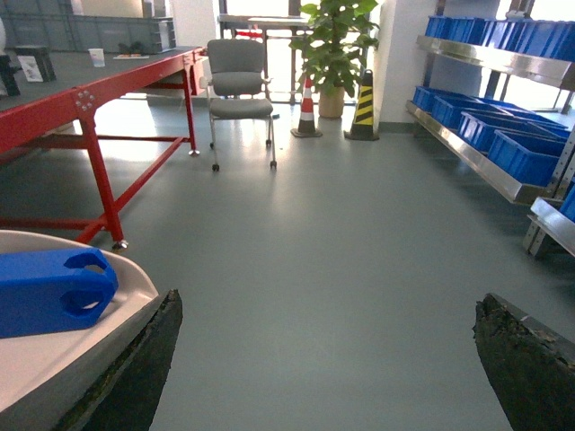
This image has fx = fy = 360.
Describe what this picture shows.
It shows an indoor work area with a wide grey floor, a red-framed table on the left, metal shelving on the right, and two dark gripper fingers at the bottom.
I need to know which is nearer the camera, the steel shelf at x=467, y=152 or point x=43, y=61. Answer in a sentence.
Between the steel shelf at x=467, y=152 and point x=43, y=61, the one that comes first in depth is point x=43, y=61.
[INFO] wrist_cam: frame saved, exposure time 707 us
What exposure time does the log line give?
The log line gives an exposure time of 707 us.
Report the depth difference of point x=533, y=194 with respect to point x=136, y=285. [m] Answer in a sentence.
The offset in depth of point x=533, y=194 relative to point x=136, y=285 is 1.546 metres.
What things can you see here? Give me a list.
A grey chair, a red-framed table, metal shelves, blue bins, a leafy plant, an orange and white traffic cone, a black and yellow striped post, a blue object on a pale rounded surface, and two dark gripper fingers.
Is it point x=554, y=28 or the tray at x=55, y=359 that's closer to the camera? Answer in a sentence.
Looking at point x=554, y=28 and the tray at x=55, y=359, what sits nearer the lens is the tray at x=55, y=359.
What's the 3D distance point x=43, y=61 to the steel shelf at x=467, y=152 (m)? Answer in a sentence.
The segment joining point x=43, y=61 and the steel shelf at x=467, y=152 has a length of 2.368 metres.
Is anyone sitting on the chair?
No, the chair is empty.
